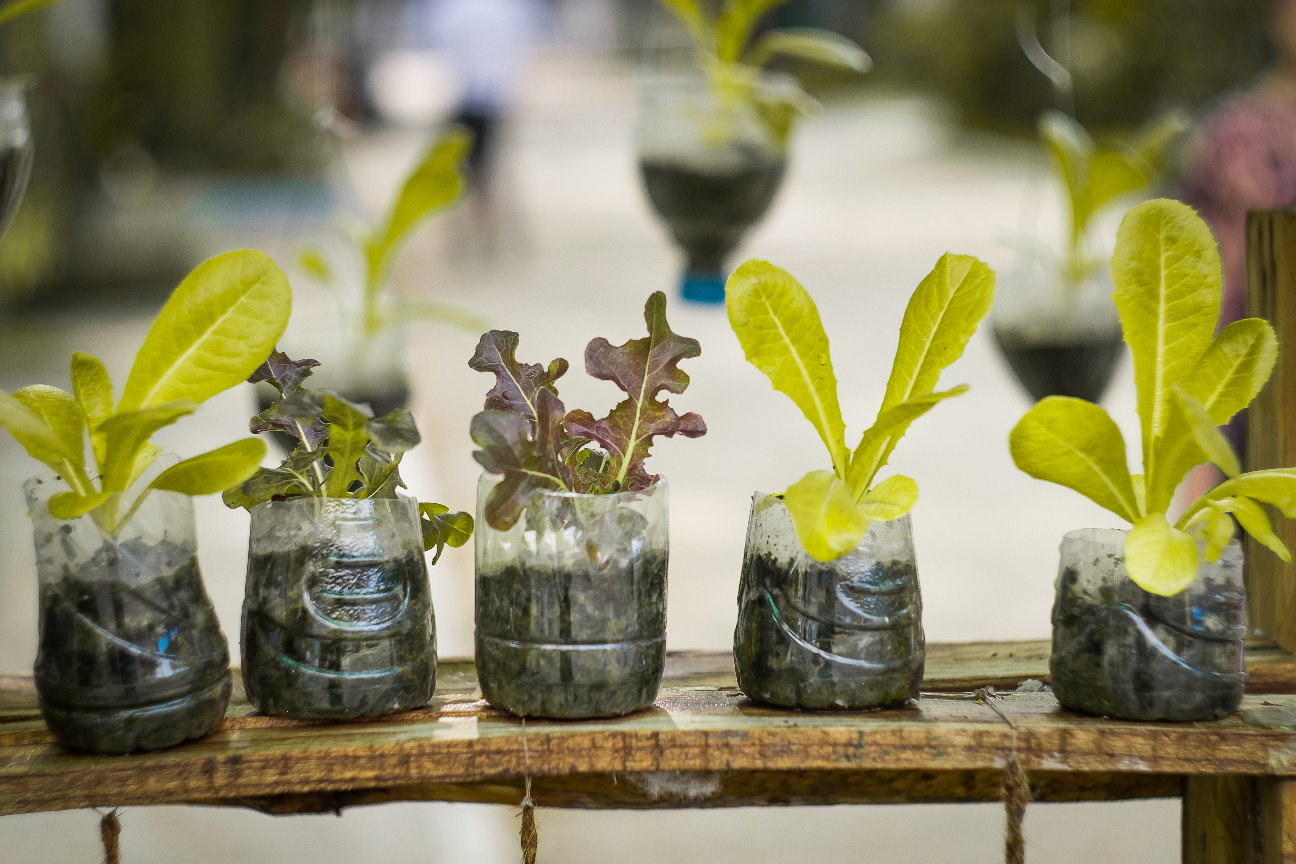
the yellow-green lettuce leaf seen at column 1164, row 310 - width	3.9 centimetres
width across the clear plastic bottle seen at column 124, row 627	6.7 centimetres
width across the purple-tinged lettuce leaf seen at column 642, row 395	5.0 centimetres
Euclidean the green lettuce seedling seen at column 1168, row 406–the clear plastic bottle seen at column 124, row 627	40.8 centimetres
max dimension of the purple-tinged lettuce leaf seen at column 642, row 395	7.8 centimetres
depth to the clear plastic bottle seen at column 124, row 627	68.2 centimetres
